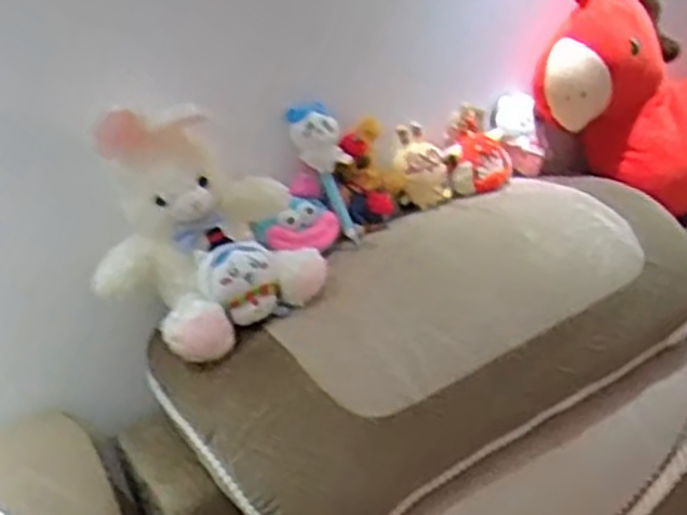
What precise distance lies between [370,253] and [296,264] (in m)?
0.138

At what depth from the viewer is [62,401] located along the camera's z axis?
1134 mm

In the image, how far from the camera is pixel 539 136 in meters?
1.298

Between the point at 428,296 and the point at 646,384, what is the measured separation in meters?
0.344

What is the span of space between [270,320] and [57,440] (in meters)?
0.275

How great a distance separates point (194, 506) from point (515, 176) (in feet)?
2.177

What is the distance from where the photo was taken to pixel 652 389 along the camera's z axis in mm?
1123

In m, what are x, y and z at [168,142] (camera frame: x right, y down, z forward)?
(-0.188, -0.121, 0.960)

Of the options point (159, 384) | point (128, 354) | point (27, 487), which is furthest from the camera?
point (128, 354)

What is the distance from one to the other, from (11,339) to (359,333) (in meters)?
0.439

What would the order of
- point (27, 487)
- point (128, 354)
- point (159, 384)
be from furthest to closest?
point (128, 354)
point (159, 384)
point (27, 487)

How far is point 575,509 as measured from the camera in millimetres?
1074

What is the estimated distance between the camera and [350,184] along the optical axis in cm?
116.0

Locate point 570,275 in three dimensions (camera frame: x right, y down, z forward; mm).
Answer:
(294, 24, 1080)

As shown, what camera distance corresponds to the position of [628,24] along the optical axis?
1.241 m

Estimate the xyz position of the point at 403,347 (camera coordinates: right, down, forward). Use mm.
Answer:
(70, 104, 974)

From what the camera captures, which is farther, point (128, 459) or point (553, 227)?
point (553, 227)

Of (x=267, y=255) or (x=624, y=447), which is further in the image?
(x=624, y=447)

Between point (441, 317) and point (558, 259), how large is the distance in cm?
20.1

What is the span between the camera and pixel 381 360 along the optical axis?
957 mm

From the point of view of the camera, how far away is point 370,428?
926 mm

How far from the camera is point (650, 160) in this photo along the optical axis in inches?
50.87

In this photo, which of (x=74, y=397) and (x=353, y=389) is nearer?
(x=353, y=389)
